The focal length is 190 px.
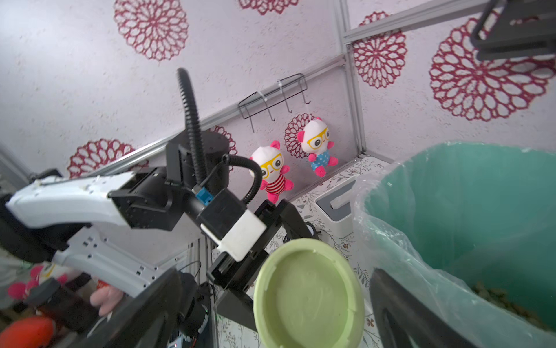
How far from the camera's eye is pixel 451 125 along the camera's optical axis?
51.4cm

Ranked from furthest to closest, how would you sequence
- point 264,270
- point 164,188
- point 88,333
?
point 88,333
point 164,188
point 264,270

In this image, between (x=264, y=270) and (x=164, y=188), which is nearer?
(x=264, y=270)

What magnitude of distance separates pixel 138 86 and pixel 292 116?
1.573 ft

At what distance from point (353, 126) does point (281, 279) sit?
81.0 centimetres

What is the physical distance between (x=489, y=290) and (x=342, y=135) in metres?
0.61

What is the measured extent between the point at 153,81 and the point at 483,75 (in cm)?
80.8

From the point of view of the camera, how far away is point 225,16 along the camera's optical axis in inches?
22.07

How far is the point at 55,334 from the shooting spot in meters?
0.57

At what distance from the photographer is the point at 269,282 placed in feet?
0.44

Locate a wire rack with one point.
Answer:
(274, 92)

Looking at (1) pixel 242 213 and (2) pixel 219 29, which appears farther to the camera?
(2) pixel 219 29

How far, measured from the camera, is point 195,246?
2.430 ft

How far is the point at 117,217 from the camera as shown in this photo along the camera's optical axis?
250 mm

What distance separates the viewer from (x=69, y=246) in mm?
340

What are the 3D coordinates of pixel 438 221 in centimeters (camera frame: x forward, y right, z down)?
(33.3, 27.9, 8.2)

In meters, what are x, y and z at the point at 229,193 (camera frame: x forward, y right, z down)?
(0.149, -0.035, 0.017)

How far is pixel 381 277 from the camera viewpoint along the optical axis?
88 mm
